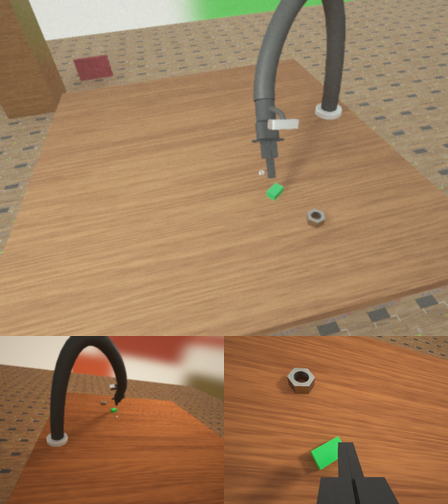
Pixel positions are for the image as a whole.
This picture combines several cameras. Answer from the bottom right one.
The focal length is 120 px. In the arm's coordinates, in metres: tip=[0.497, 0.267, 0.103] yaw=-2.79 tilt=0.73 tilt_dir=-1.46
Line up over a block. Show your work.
Block: pixel (326, 453)
Spot straight below the gripper: (337, 455)
Gap right in the picture ≈ -0.014 m
Gap up in the picture ≈ 0.002 m
Picture right, in the arm's axes = (cos(yaw), sin(yaw)) = (cos(-2.79), sin(-2.79)) = (-0.939, -0.344)
Picture up, in the arm's axes = (-sin(yaw), cos(yaw)) = (0.344, -0.939)
Move = gap right × picture right + gap up × picture up = -0.014 × (-0.939, -0.344) + 0.002 × (0.344, -0.939) = (0.014, 0.003) m
Target = tip + move = (0.497, 0.267) + (0.014, 0.003) = (0.511, 0.270) m
Distance to move = √(0.014² + 0.003²) = 0.014 m
Lined up to begin with (within 0.02 m)? 0.014 < 0.02, so yes
